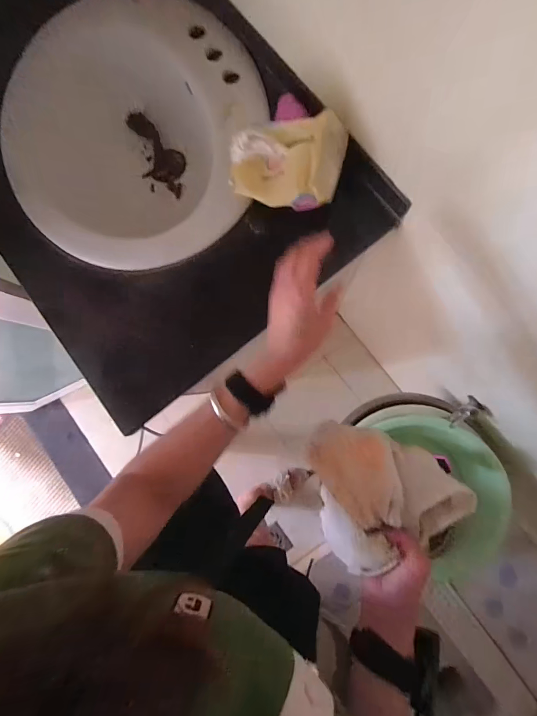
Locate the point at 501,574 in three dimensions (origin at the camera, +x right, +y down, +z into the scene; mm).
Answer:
(714, 664, 1136)

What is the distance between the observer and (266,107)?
1.849ft

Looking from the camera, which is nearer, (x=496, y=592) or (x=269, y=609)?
(x=269, y=609)

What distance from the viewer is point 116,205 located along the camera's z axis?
2.057 feet

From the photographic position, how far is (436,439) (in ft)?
2.525

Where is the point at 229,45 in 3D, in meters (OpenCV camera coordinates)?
(-0.062, -0.500, 0.579)

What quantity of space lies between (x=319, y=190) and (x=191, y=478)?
390 millimetres

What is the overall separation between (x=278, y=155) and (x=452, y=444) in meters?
0.640

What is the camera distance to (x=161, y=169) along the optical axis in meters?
0.727

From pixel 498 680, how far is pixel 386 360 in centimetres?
103.5

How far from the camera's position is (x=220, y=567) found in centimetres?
74.1

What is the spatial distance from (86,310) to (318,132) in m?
0.422

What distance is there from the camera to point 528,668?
1.110 m

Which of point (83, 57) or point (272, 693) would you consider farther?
point (83, 57)

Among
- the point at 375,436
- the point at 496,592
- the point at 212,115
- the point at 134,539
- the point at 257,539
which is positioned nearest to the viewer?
the point at 134,539

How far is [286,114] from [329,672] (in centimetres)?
101.0

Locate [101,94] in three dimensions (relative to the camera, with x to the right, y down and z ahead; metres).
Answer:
(-0.310, -0.486, 0.662)

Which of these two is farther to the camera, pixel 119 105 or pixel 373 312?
pixel 373 312

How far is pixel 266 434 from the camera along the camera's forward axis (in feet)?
4.406

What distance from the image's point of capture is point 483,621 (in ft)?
3.781

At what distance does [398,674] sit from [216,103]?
2.511 ft

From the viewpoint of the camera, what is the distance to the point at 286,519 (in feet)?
4.109

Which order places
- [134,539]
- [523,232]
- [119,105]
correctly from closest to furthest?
[134,539], [523,232], [119,105]
